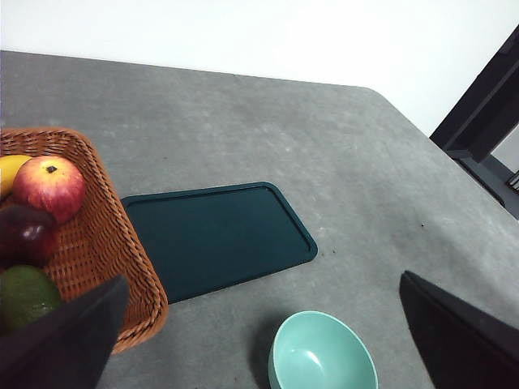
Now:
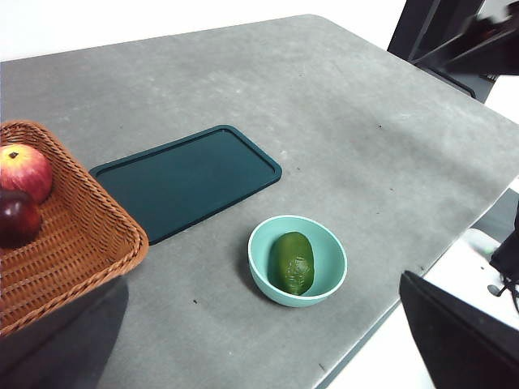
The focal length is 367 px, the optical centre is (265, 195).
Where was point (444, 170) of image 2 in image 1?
[482, 294]
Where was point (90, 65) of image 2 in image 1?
[150, 84]
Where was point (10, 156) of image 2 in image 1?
[47, 169]
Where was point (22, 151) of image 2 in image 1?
[62, 167]
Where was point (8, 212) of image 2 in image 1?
[26, 234]
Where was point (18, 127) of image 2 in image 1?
[63, 136]
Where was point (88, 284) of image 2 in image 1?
hidden
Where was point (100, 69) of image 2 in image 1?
[158, 90]
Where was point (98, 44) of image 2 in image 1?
[163, 65]
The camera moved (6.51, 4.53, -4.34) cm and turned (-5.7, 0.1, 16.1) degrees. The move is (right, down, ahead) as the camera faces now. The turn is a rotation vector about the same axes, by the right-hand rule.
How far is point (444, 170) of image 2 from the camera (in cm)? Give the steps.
Match in image 1: (482, 294)
Lens distortion: small
With the camera's turn undone = (482, 294) rotated by (5.7, -0.1, -16.1) degrees = (492, 194)
Shift in x = 492 - 444 = 48 px
Pixels from centre = 492 - 265 = 227 px
Depth = (focal length · move right - pixels from centre · move ahead) / shift = (367 · 6.51 - 227 · (-4.34)) / 48 = (2389.17 - (-985.18)) / 48 = 3374.35 / 48 = 70.3 cm
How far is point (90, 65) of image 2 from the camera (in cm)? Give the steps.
Match in image 1: (150, 84)
Lens distortion: small
With the camera's turn undone = (150, 84) rotated by (5.7, -0.1, -16.1) degrees = (113, 81)
Shift in x = 113 - 90 = 23 px
Pixels from centre = 113 - 265 = -152 px
Depth = (focal length · move right - pixels from centre · move ahead) / shift = (367 · 6.51 - (-152) · (-4.34)) / 23 = (2389.17 - 659.68) / 23 = 1729.49 / 23 = 75.2 cm
